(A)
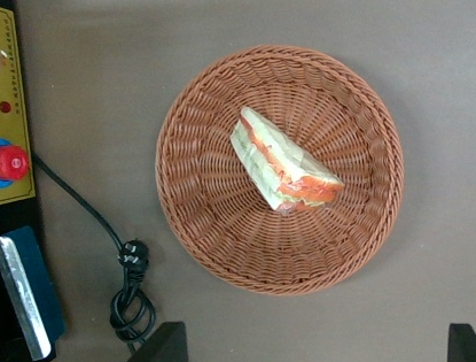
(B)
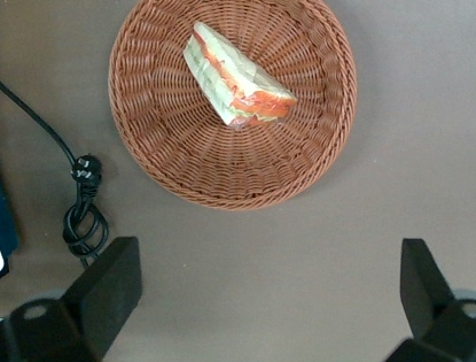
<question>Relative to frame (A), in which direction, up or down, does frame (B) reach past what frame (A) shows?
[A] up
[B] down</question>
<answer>B</answer>
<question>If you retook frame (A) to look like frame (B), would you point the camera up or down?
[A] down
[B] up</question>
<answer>A</answer>
